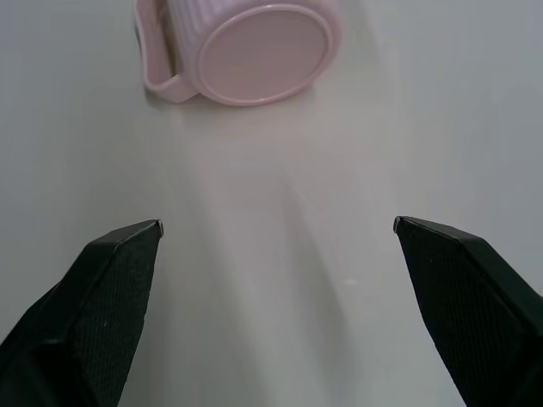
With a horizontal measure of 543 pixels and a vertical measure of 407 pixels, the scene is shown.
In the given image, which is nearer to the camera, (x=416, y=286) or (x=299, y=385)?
(x=416, y=286)

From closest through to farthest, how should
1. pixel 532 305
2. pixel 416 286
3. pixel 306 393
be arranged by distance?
pixel 532 305 → pixel 416 286 → pixel 306 393

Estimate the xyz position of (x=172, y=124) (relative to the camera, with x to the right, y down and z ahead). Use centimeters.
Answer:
(-5.6, -4.5, 19.3)

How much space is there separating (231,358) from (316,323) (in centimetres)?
4.1

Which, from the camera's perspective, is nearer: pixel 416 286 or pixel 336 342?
pixel 416 286

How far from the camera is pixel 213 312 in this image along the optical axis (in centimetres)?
15.6

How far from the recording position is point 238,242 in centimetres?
17.0

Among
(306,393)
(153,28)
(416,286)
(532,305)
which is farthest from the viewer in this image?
(153,28)

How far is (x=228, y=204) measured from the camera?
17.6 centimetres

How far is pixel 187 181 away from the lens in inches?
7.10

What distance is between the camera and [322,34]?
0.15 metres

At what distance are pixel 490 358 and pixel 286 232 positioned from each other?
116 mm

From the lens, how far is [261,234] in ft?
0.56

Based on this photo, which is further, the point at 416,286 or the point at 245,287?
the point at 245,287

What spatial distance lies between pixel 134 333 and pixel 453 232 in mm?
77

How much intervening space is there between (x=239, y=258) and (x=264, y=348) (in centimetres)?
4.3

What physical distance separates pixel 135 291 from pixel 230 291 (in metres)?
0.09

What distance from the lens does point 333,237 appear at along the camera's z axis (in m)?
0.17

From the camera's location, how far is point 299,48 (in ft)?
0.51

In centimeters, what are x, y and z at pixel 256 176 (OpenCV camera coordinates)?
(-0.8, -1.4, 18.2)

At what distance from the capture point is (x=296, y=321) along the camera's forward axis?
157 mm

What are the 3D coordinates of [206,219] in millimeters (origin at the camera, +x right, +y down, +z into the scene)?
(-33, 8, 173)

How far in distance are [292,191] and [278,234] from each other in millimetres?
25
